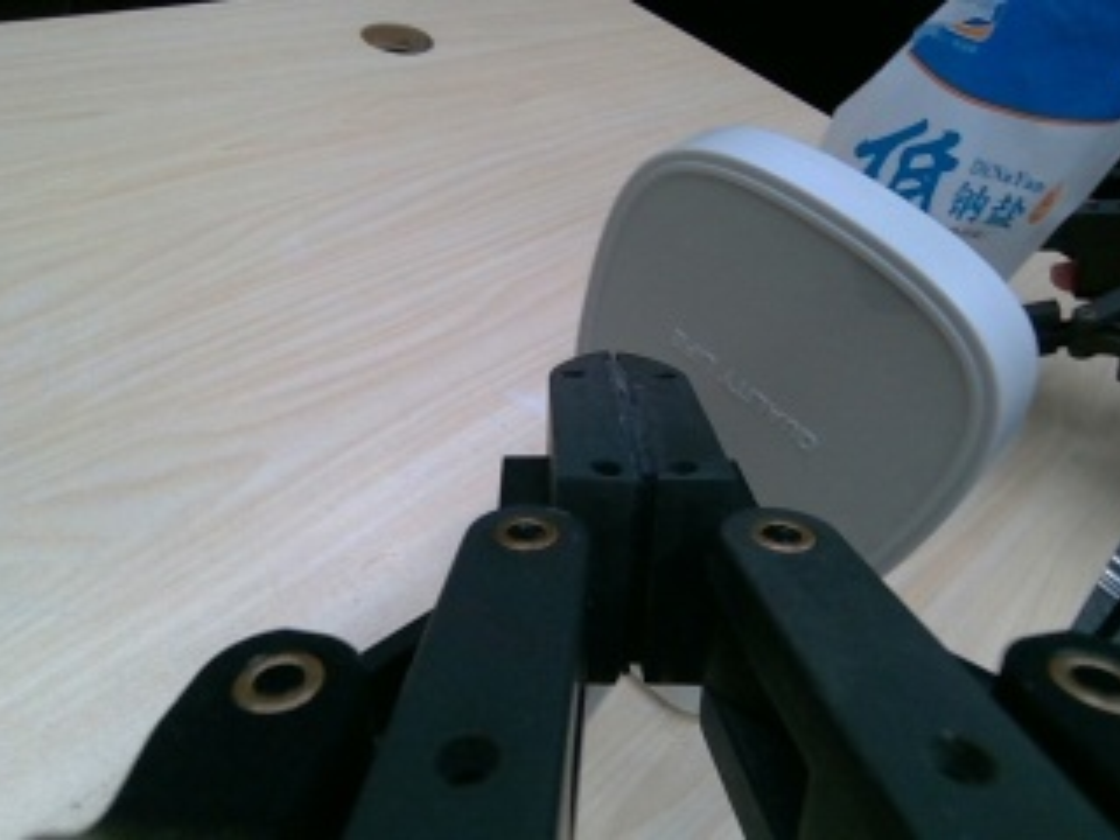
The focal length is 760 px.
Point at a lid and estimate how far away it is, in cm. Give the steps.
Position in the image: (841, 327)
Edges: (631, 182), (983, 472)
Apparent size = sqrt((983 - 631)^2 + (472 - 182)^2) = 456 px
Actual size: about 7.1 cm
Depth = focal length * actual size / apparent size = 760 * 7.1 / 456 = 11.8 cm
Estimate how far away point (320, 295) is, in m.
0.33
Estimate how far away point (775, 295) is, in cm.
12.1
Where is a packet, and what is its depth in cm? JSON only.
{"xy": [1027, 85], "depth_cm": 25.9}
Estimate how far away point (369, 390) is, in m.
0.30
